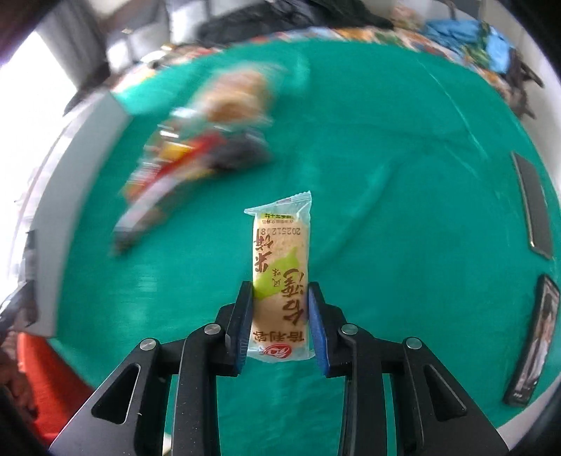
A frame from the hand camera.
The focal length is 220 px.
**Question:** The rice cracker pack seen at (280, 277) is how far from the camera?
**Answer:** 10.9 cm

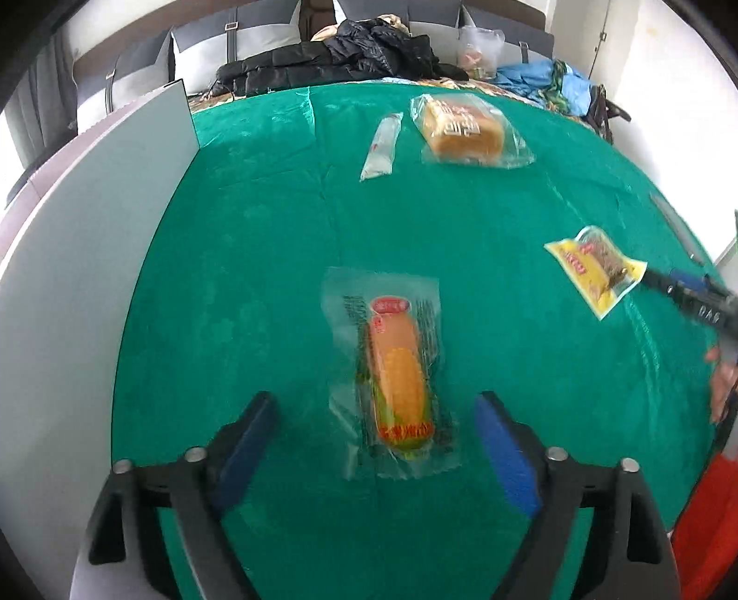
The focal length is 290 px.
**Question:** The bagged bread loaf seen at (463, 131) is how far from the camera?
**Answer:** 21.0 cm

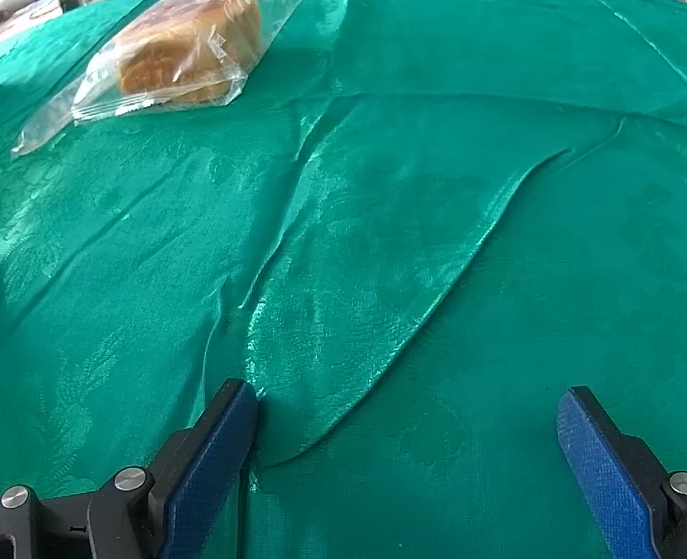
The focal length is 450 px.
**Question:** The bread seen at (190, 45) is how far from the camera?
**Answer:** 19.1 cm

